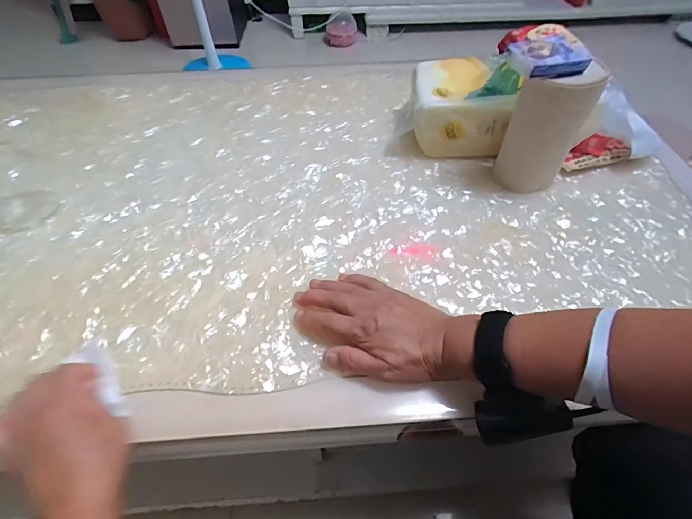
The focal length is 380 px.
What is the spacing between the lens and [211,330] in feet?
1.305

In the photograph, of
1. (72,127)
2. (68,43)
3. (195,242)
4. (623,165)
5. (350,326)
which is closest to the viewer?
(350,326)

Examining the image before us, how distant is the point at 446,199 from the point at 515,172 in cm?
10.0

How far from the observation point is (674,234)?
18.92 inches

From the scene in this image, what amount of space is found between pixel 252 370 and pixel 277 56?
232.1cm

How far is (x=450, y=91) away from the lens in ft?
1.755

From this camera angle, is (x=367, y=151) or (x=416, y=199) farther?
(x=367, y=151)

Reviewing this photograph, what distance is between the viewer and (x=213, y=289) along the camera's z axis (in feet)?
1.412

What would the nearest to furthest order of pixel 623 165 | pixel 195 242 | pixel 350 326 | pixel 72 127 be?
pixel 350 326
pixel 195 242
pixel 623 165
pixel 72 127

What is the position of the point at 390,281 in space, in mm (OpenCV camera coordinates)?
(51, 25, 438)

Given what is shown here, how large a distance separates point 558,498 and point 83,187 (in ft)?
2.989

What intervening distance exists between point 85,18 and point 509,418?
278.0 cm

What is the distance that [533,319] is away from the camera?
0.306m

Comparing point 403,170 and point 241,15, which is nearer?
point 403,170

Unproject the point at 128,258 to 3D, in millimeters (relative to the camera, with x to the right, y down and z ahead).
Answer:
(-262, -1, 461)

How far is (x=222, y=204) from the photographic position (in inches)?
20.33

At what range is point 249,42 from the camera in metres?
2.276

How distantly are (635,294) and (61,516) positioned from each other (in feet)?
1.808

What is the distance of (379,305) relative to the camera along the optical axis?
1.202ft

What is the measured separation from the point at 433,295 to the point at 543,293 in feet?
0.403

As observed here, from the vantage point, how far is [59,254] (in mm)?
464

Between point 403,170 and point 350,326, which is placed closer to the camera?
point 350,326

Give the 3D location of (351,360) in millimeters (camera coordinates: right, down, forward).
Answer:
(5, 92, 350)
